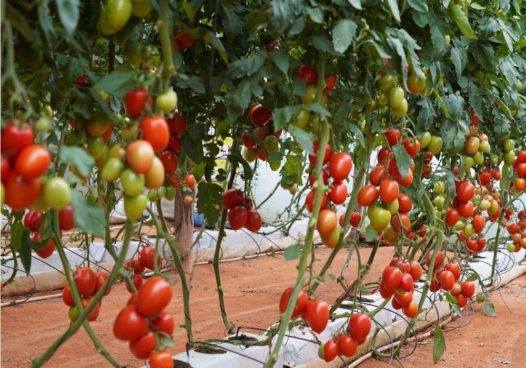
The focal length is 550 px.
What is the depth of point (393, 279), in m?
1.59
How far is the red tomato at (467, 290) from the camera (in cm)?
242.2
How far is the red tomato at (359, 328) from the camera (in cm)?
146.7
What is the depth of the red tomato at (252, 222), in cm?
158.9
